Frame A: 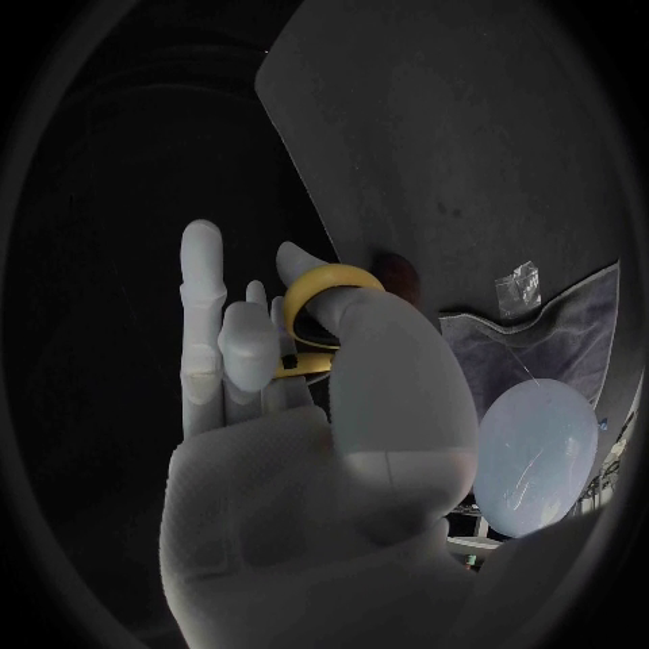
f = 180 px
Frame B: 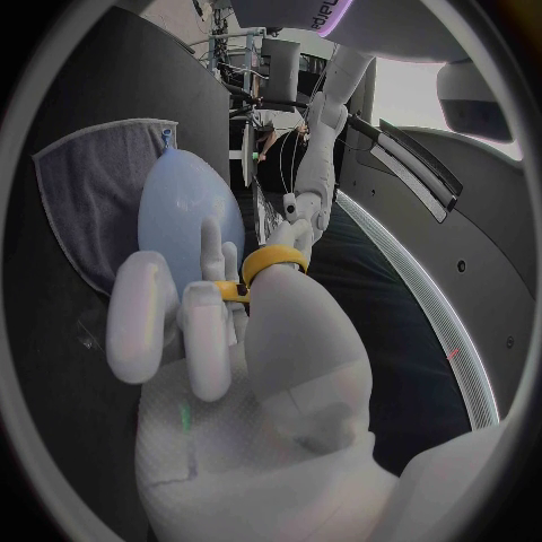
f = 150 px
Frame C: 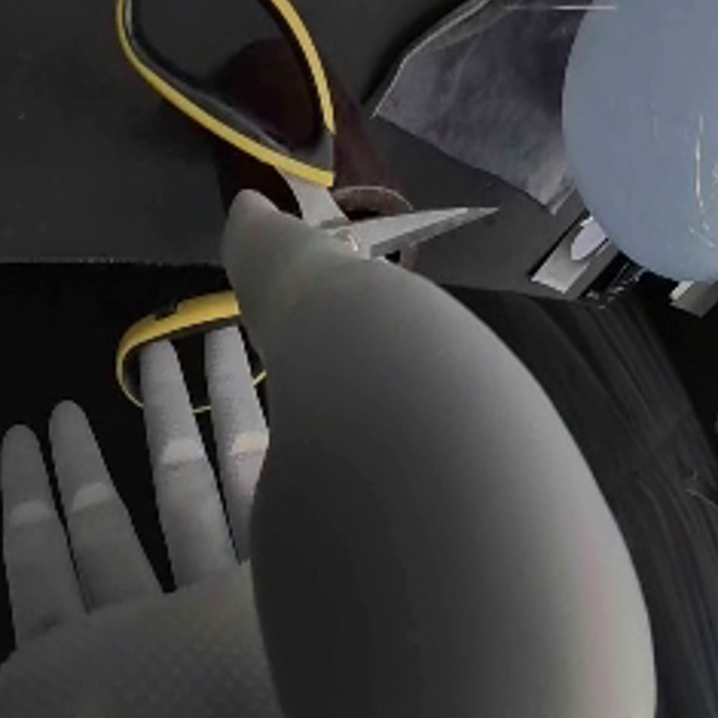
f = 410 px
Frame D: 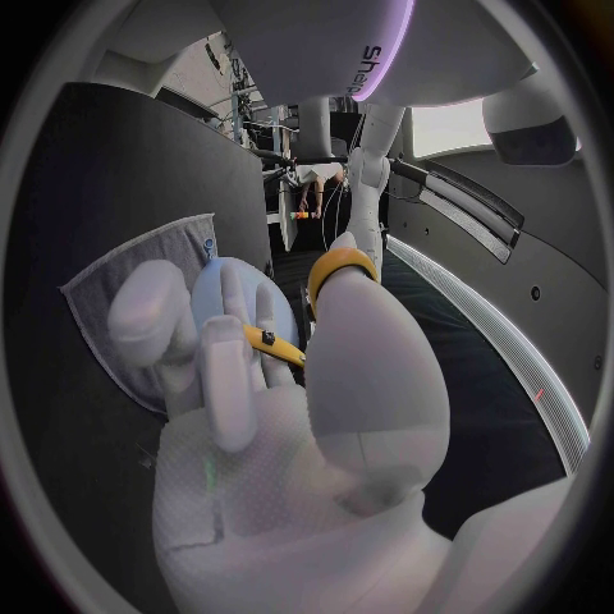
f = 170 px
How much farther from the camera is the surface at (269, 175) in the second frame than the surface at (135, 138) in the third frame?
2418 mm
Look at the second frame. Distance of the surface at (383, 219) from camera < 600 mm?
No
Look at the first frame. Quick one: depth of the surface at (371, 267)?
280 mm
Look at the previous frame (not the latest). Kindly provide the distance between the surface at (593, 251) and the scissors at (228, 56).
574 mm
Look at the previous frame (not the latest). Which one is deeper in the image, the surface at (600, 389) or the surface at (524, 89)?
The surface at (600, 389)
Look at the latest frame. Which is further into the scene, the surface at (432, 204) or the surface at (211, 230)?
The surface at (432, 204)
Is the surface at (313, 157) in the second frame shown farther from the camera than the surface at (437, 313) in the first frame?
Yes
